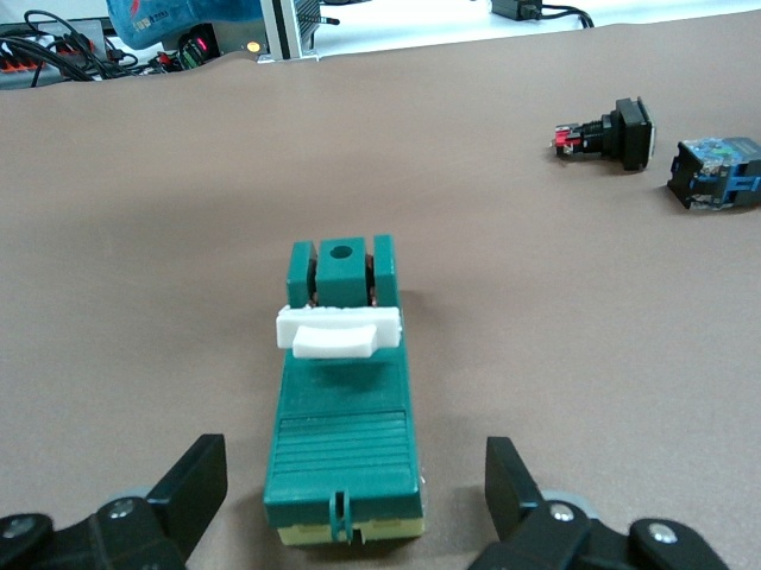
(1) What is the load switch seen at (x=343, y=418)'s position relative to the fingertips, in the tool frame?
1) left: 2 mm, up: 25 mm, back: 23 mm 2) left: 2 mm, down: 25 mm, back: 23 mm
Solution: 1)
